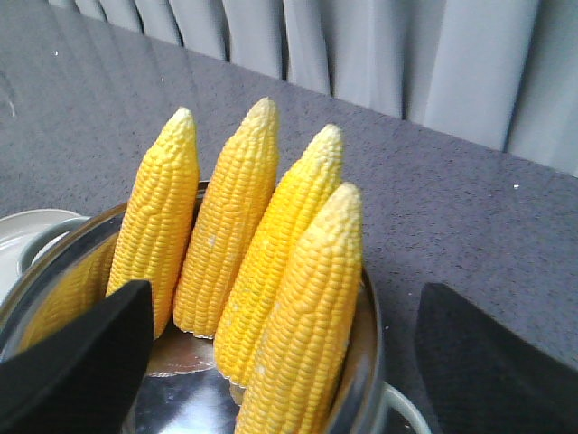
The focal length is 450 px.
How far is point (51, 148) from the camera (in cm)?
65.2
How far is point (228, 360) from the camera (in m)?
0.293
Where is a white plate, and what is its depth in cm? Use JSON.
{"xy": [19, 228], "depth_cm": 50.6}
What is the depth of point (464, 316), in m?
0.098
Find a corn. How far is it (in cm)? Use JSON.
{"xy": [241, 184], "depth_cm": 28.7}
